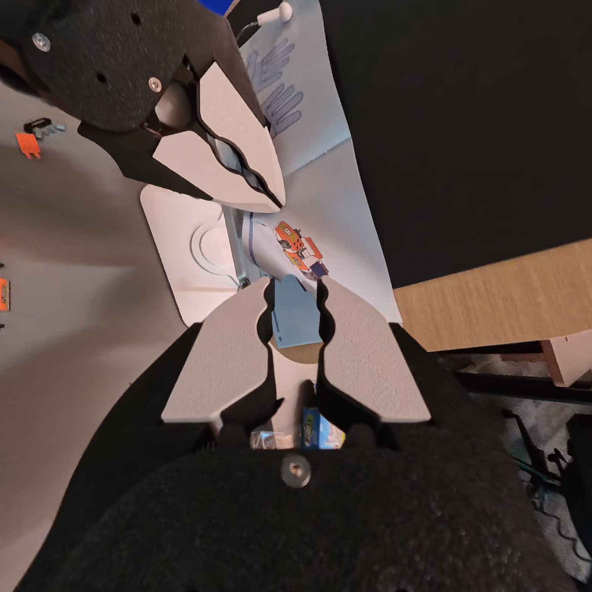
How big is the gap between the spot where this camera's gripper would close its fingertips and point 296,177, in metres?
0.095

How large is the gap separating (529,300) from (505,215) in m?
0.044

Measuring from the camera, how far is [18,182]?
28.8cm

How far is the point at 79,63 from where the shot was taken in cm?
11.3

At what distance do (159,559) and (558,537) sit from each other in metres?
3.278

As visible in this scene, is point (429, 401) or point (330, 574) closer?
point (330, 574)

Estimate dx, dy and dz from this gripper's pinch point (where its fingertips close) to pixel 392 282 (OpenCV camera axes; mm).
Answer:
(61, 0, 14)

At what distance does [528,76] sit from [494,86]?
0.041 ft

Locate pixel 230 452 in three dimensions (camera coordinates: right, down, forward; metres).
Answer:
(-0.014, 0.033, 0.052)

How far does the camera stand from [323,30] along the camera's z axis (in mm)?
173

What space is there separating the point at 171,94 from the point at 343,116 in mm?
109

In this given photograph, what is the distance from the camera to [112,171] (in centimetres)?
33.7

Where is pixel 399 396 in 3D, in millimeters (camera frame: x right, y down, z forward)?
(28, 27, 68)

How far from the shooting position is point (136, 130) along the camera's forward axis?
0.136 metres

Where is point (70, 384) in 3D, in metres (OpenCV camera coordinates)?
(-0.248, 0.098, 0.273)

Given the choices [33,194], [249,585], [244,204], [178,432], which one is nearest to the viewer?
[249,585]

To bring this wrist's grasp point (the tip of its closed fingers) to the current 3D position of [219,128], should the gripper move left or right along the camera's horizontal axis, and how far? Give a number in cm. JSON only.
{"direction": "left", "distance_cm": 4.6}

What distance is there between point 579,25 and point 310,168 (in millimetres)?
137

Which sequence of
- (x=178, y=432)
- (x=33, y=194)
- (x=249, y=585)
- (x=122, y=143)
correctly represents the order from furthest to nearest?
(x=33, y=194) → (x=122, y=143) → (x=178, y=432) → (x=249, y=585)

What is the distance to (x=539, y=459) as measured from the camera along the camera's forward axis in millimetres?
1734

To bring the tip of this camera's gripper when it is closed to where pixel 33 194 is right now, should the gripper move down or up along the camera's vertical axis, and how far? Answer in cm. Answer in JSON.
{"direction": "up", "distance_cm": 11.1}

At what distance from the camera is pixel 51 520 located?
246 mm

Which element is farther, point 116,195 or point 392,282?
point 116,195

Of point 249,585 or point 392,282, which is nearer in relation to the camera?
point 249,585

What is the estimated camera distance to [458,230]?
13.6 cm

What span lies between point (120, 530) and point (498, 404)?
255.0 cm

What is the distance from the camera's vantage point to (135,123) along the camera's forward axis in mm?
132
